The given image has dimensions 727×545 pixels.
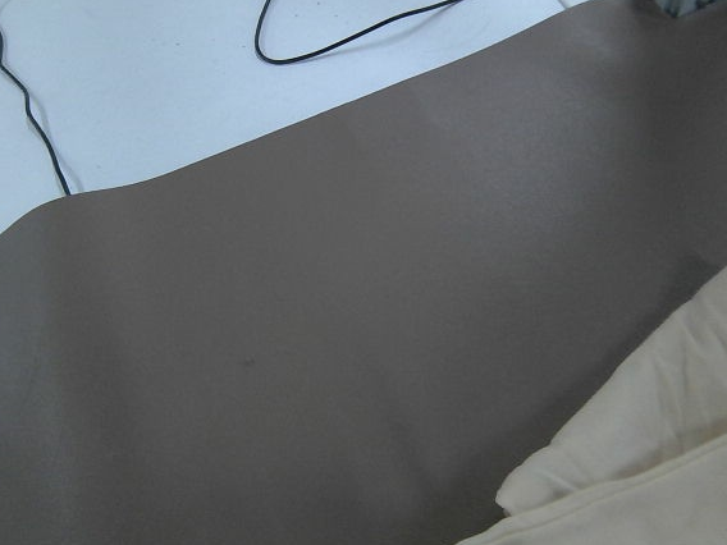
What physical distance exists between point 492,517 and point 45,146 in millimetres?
445

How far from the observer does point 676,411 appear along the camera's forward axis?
8.54 inches

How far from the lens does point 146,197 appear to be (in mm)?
298

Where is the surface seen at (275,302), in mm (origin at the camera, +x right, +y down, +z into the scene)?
(-39, 13, 261)

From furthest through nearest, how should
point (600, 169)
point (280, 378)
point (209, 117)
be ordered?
1. point (209, 117)
2. point (600, 169)
3. point (280, 378)

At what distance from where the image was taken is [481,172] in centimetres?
27.6

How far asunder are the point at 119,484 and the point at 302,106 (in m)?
0.309

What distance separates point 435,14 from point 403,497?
1.287 feet

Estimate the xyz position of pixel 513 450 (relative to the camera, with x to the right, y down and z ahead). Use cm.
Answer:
(5.5, 6.5, 21.9)

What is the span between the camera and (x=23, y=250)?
29.3 cm

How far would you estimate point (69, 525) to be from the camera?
22.9 cm

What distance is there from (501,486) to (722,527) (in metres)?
0.070

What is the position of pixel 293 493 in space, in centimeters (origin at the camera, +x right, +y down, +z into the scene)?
(-2.6, 8.3, 22.3)

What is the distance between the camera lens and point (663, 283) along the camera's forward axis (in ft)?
0.789

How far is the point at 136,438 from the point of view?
0.792ft

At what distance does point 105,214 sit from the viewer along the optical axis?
296 millimetres

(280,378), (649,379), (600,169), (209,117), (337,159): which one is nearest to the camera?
(649,379)

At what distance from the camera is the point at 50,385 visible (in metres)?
0.258

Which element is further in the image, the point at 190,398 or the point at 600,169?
the point at 600,169

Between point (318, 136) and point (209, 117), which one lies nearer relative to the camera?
point (318, 136)

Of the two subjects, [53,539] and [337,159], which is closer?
[53,539]

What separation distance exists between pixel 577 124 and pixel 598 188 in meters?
0.037

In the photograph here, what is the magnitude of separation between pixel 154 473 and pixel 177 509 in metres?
0.018
